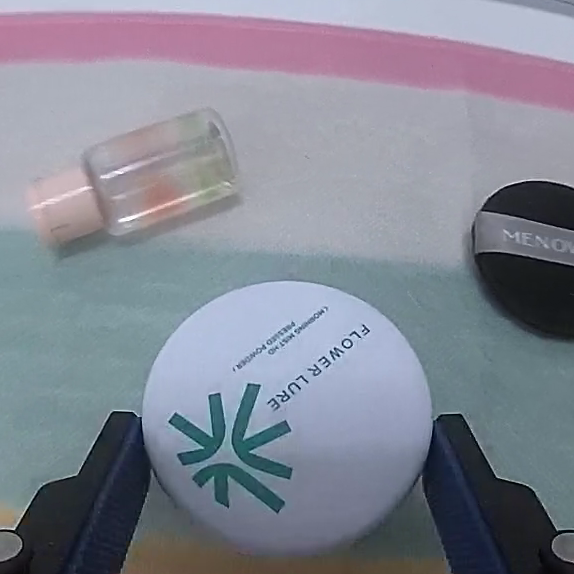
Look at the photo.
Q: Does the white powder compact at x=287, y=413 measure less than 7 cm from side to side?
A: yes
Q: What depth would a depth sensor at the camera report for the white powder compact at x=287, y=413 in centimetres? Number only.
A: 10.5
